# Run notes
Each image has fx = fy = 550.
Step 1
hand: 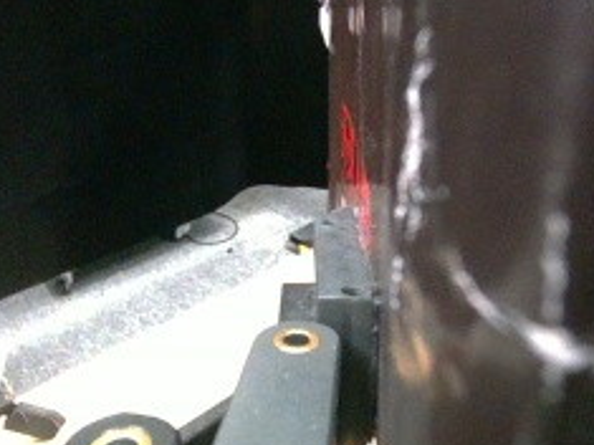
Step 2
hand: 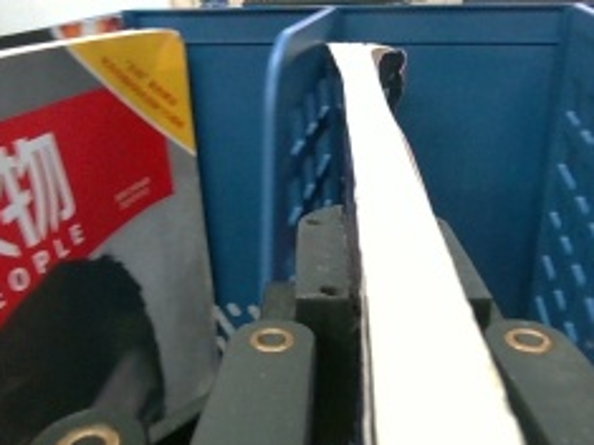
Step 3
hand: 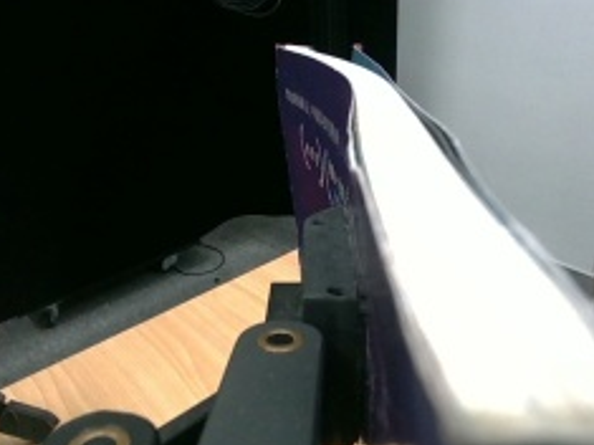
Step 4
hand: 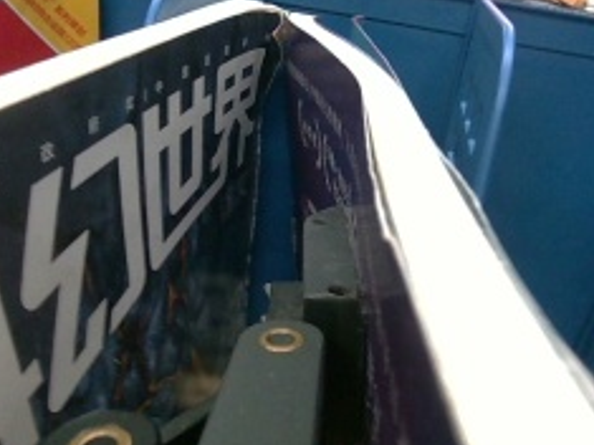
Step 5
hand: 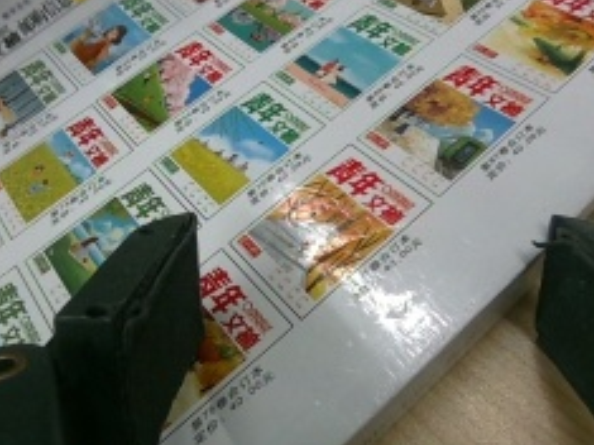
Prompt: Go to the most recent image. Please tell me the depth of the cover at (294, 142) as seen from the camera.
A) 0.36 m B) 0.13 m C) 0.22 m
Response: B) 0.13 m

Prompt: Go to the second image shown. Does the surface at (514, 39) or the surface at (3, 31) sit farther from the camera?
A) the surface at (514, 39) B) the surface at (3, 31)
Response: B) the surface at (3, 31)

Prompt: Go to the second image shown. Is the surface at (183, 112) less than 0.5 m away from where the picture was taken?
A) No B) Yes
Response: B) Yes

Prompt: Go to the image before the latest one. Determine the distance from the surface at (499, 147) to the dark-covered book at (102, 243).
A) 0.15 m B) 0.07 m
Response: A) 0.15 m

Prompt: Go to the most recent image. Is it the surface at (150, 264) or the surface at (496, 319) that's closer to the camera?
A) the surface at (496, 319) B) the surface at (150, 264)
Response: B) the surface at (150, 264)

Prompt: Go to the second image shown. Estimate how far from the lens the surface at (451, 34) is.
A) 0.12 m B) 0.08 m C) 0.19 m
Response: C) 0.19 m

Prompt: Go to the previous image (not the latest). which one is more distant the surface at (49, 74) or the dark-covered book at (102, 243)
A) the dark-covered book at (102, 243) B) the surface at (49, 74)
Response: A) the dark-covered book at (102, 243)

